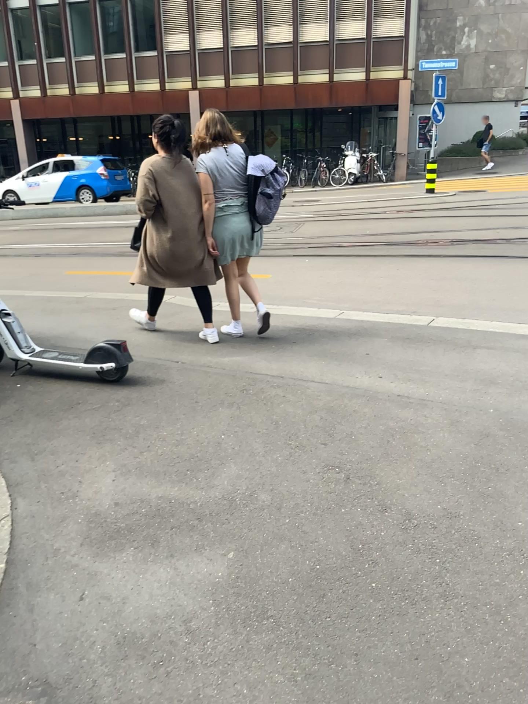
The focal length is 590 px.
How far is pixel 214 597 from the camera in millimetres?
1942

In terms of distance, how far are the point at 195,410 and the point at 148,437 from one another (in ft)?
1.20

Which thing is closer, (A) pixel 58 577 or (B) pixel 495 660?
(B) pixel 495 660

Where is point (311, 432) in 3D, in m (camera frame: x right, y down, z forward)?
(0.25, 0.45, 3.01)

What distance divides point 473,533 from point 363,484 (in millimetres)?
507

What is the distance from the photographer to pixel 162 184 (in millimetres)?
4285

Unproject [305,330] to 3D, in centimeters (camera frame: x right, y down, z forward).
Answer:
(34, -11, 470)

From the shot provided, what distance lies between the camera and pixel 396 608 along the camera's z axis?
1.86 meters

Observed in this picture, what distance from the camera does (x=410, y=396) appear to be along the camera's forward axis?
3.37 m

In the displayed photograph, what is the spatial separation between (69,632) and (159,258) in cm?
299

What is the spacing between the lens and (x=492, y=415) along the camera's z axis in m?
3.07

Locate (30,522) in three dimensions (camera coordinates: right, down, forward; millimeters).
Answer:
(-935, 717, 2357)

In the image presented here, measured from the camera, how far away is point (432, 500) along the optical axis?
2.39 meters

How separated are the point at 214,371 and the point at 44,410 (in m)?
1.08

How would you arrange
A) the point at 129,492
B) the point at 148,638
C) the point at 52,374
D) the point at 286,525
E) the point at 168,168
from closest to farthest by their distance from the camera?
the point at 148,638, the point at 286,525, the point at 129,492, the point at 52,374, the point at 168,168

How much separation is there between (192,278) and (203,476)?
6.83ft

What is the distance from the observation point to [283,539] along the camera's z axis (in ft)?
7.26

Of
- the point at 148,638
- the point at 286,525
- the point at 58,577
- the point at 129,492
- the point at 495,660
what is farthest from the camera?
the point at 129,492

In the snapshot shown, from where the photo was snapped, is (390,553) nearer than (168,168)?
Yes

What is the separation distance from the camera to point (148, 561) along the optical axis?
6.97ft

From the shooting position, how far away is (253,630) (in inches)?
71.1

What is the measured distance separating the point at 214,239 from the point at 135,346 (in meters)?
1.02
